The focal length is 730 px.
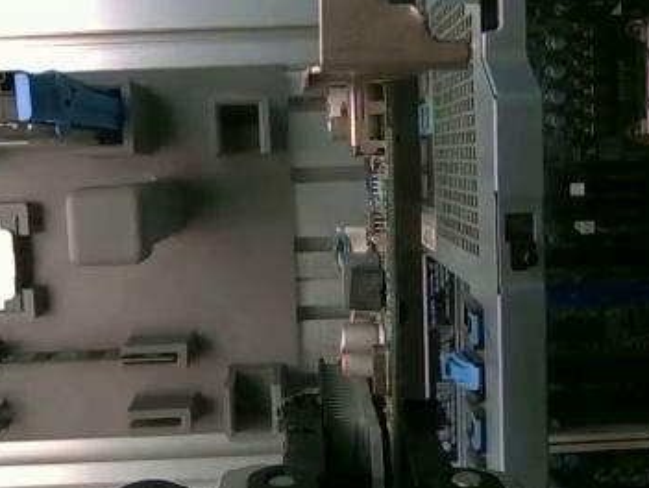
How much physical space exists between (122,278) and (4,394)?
0.316ft

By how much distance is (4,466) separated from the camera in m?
0.430

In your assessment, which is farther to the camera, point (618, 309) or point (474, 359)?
point (618, 309)

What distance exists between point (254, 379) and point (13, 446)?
151 millimetres

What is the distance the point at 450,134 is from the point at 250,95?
13.1 cm

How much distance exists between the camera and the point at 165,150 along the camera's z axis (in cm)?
40.4

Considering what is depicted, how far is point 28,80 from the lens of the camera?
0.792ft

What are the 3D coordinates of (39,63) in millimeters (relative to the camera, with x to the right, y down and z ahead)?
(-160, -101, 402)

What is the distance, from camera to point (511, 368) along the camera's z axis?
0.255 meters

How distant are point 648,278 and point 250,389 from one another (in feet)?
0.749

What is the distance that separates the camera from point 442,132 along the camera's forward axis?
333 mm

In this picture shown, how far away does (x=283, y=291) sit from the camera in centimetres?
41.6

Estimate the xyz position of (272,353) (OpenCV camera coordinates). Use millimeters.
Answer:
(-30, 63, 420)

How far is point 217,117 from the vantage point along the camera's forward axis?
1.200 feet

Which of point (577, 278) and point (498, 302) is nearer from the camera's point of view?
point (498, 302)

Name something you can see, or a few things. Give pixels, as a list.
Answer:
- gpu [354, 407]

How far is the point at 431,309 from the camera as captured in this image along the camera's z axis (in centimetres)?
40.7
